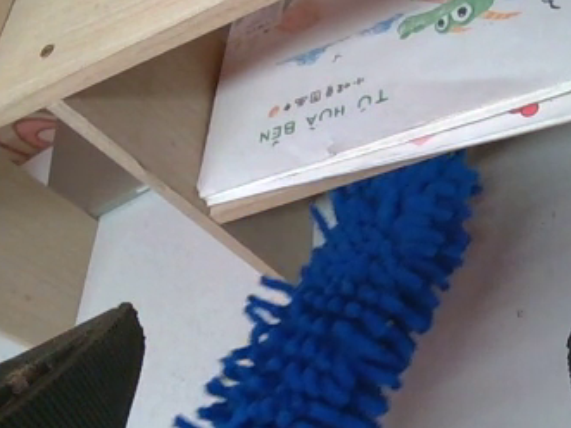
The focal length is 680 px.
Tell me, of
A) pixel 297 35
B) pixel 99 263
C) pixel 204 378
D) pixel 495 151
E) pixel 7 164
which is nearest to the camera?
pixel 297 35

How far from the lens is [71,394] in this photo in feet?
0.384

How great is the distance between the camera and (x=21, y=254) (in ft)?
2.038

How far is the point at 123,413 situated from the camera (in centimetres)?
14.2

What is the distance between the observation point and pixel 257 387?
1.091 feet

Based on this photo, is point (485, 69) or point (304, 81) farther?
point (304, 81)

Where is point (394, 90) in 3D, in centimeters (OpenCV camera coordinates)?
(6.0, -6.7, 37.2)

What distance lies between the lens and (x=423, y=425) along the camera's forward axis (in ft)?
1.348

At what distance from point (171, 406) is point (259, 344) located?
0.206 metres

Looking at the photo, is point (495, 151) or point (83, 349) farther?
point (495, 151)

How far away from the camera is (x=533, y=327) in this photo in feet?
1.322

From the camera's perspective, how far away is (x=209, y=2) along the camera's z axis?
0.298 meters

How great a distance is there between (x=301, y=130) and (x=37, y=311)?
340mm

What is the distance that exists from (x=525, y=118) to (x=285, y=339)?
16.2 centimetres

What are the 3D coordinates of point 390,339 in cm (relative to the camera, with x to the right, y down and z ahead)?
(5.3, 6.3, 33.6)

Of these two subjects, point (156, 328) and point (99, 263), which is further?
point (99, 263)

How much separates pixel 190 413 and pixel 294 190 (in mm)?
216

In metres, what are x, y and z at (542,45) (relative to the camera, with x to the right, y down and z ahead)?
(0.126, -0.083, 0.327)

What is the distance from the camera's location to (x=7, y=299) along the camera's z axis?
59.7 centimetres

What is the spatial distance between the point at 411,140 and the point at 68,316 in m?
0.412

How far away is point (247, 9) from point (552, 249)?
0.822ft

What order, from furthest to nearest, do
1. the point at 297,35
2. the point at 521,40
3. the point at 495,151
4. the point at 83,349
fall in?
the point at 495,151, the point at 297,35, the point at 521,40, the point at 83,349

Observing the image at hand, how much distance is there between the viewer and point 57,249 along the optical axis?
2.152 ft
